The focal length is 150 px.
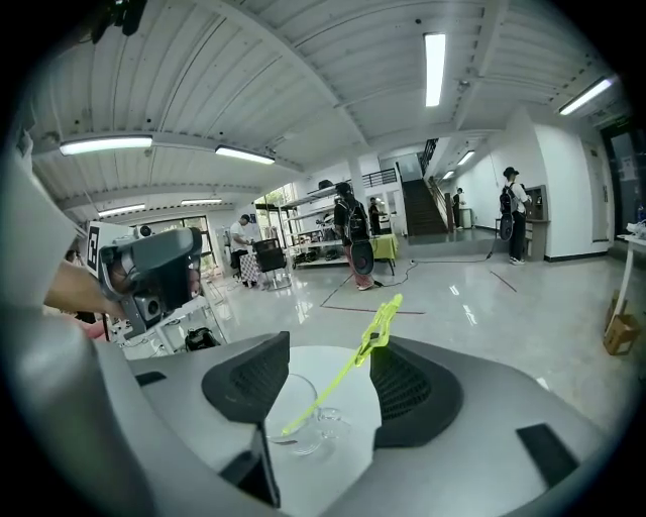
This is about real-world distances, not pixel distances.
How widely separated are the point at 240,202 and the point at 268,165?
2662mm

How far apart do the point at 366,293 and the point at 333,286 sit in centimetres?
68.6

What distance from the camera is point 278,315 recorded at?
201.6 cm

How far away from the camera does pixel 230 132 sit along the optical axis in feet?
6.119

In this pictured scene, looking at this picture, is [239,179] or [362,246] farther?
[239,179]

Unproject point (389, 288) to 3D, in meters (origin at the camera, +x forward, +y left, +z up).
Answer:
(2.213, -0.973, -0.449)

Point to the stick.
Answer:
[328, 390]

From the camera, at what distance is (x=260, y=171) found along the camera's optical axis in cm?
356.3

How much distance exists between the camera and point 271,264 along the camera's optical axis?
2808mm

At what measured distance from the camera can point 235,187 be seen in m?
4.065

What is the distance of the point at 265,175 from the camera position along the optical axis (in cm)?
386.9

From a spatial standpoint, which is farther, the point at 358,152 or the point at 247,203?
the point at 247,203

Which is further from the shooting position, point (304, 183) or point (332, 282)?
point (304, 183)

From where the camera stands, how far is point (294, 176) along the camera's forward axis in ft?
13.757

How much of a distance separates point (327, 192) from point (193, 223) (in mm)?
5130

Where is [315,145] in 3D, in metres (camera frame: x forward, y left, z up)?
(3.032, 0.232, 2.600)

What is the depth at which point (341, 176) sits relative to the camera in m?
5.927

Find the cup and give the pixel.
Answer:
(300, 404)

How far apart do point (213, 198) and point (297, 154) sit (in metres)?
2.935
